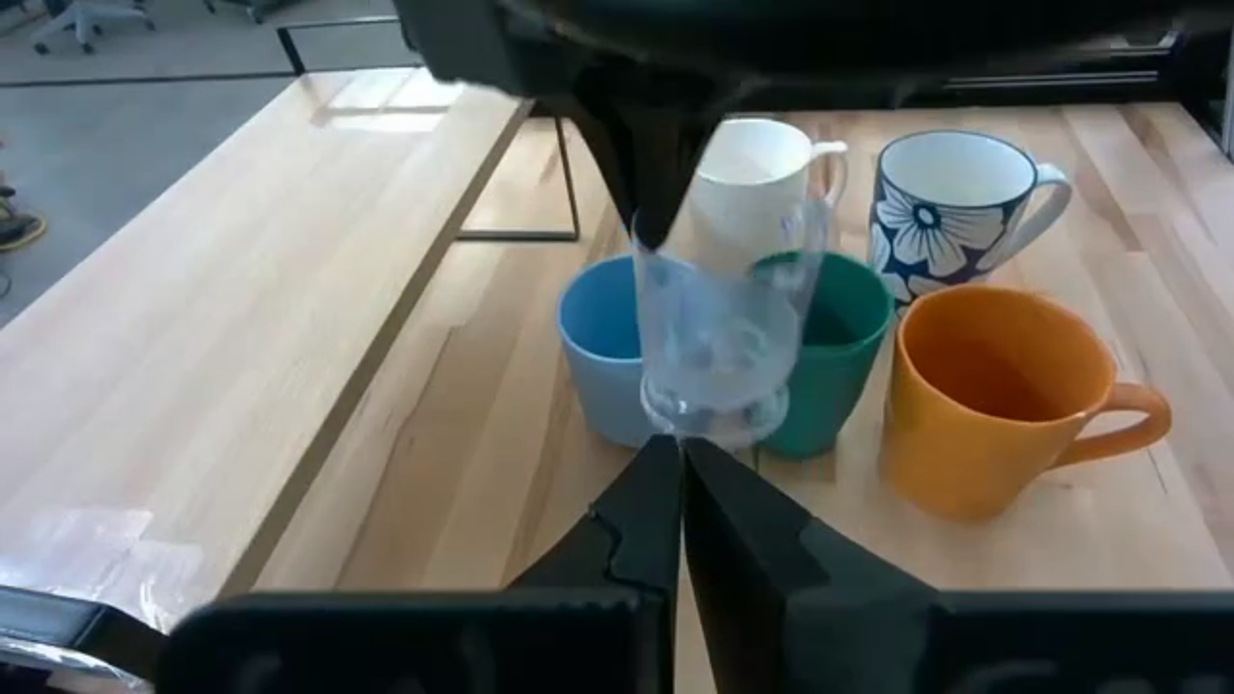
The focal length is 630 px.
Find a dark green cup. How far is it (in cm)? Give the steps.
Position in the image: (851, 307)
Edge pixels: (800, 458), (865, 266)
Size in pixels = sqrt((865 - 800)**2 + (458 - 266)**2) = 203 px
Actual size ~ 11.6 cm
Depth = focal length * actual size / size in pixels = 630 * 11.6 / 203 = 36.0 cm
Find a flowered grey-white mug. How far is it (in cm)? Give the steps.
Position in the image: (957, 182)
Edge pixels: (932, 131), (989, 270)
Size in pixels = sqrt((989 - 932)**2 + (270 - 131)**2) = 150 px
Actual size ~ 9.8 cm
Depth = focal length * actual size / size in pixels = 630 * 9.8 / 150 = 41.2 cm
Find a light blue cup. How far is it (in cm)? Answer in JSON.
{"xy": [598, 309], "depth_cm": 38.8}
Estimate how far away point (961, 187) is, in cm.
39.9
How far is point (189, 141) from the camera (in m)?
2.987
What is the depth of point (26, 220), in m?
2.632
